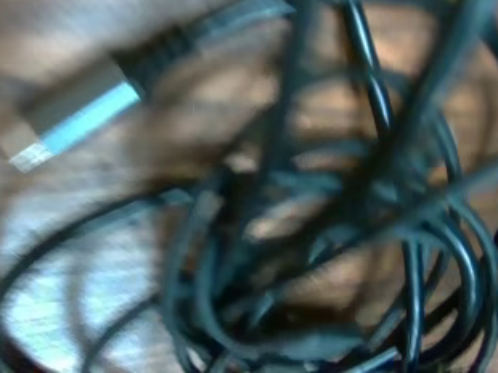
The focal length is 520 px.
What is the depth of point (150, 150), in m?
0.118
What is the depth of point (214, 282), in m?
0.129
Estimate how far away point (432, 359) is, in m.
0.179
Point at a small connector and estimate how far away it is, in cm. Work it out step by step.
Pixel: (95, 97)
Endpoints: (7, 154), (125, 76)
Size in the image = sqrt((125 - 7)^2 + (154 - 76)^2) = 141 px
True size ≈ 2.9 cm
Distance = focal length * true size / size in the image = 520 * 2.9 / 141 = 10.7 cm
